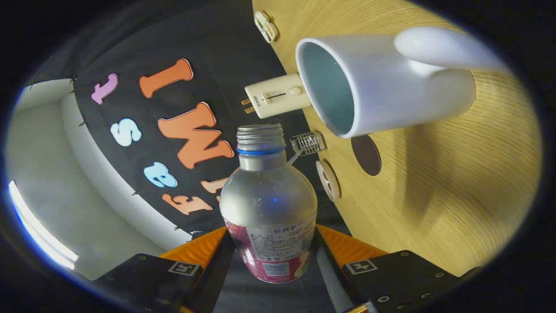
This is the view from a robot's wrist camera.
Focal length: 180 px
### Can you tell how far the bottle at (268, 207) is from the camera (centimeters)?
9.5 cm

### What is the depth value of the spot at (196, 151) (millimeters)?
902 mm

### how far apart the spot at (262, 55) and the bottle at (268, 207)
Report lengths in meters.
0.779 m

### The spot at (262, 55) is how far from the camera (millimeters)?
671 mm

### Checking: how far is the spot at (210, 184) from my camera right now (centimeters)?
107.0 cm

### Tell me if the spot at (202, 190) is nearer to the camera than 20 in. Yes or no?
no

